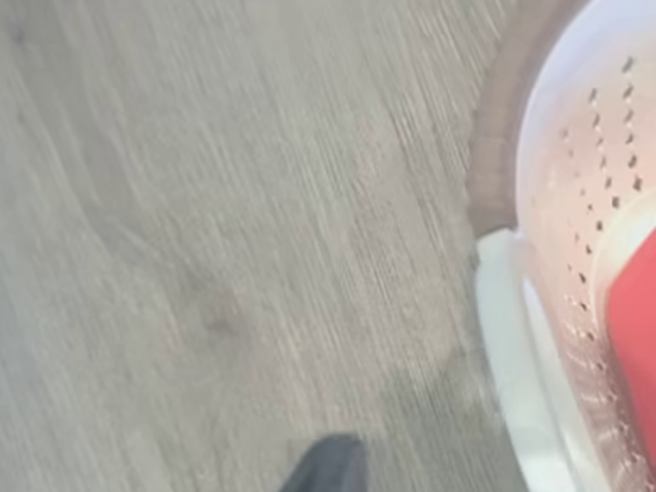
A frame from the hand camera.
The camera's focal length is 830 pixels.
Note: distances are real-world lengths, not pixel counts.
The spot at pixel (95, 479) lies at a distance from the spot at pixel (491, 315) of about 10.2 in.
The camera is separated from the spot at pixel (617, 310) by 11.1 in.
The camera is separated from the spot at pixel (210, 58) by 15.6 in.
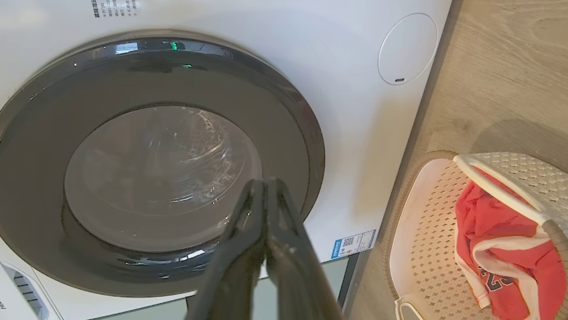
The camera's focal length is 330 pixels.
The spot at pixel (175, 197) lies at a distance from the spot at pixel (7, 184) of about 9.3 in.
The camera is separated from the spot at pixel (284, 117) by 18.8 in.
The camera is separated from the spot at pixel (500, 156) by 16.7 in.
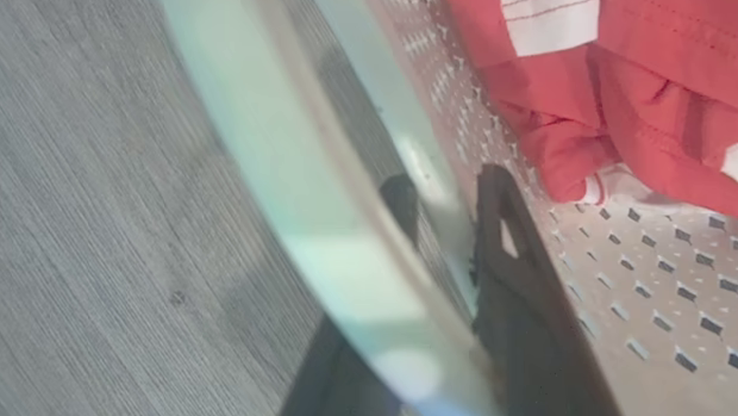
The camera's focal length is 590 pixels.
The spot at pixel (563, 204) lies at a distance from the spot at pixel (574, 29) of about 2.4 in.
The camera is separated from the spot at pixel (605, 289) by 6.6 in.
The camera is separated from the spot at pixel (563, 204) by 7.4 in.
